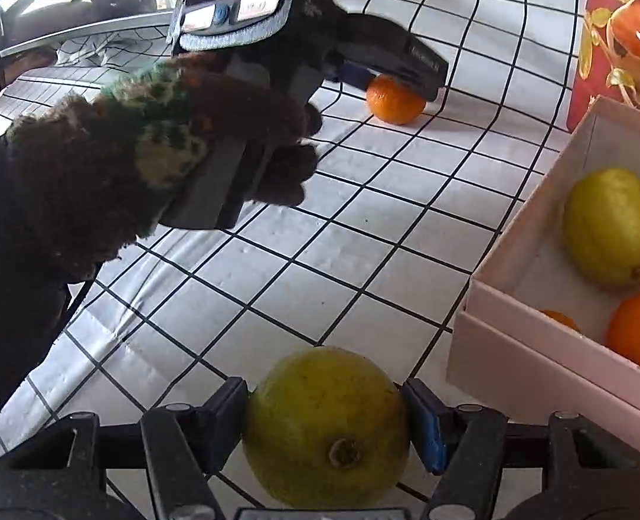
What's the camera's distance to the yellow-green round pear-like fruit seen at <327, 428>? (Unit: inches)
The camera is 4.0 inches from the yellow-green round pear-like fruit seen at <327, 428>.
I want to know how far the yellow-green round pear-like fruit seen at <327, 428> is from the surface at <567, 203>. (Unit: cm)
I'd say 17.8 centimeters.
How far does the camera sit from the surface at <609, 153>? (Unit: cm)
Estimated at 24.0 centimeters.
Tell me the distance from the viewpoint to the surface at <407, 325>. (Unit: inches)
8.4 inches, roughly.
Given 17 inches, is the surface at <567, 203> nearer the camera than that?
Yep.
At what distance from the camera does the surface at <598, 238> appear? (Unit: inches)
It's roughly 7.3 inches from the lens.
